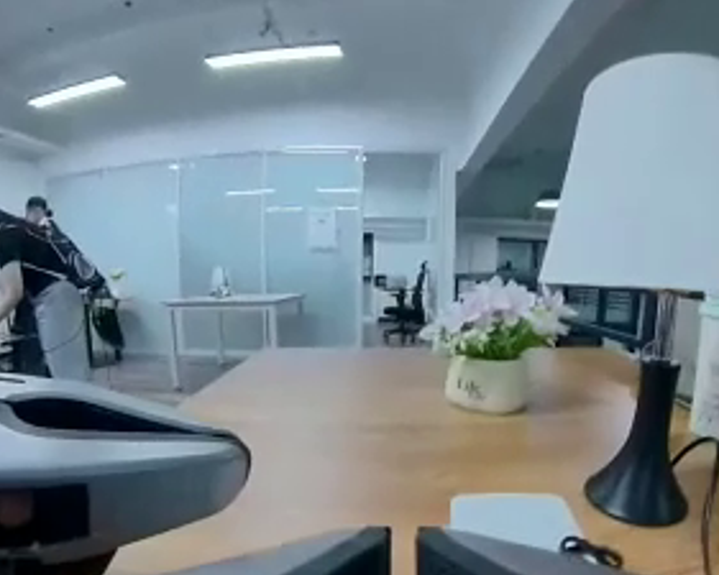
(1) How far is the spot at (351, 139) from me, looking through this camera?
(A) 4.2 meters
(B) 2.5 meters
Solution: (A) 4.2 meters
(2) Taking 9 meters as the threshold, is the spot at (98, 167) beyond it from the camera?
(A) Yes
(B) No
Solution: (B) No
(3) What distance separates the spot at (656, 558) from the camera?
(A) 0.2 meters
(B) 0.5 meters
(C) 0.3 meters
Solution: (A) 0.2 meters
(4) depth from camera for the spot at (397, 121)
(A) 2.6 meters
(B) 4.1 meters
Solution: (B) 4.1 meters
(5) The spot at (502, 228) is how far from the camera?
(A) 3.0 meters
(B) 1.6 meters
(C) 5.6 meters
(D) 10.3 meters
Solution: (C) 5.6 meters
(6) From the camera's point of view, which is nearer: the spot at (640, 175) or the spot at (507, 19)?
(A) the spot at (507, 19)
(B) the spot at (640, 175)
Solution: (B) the spot at (640, 175)
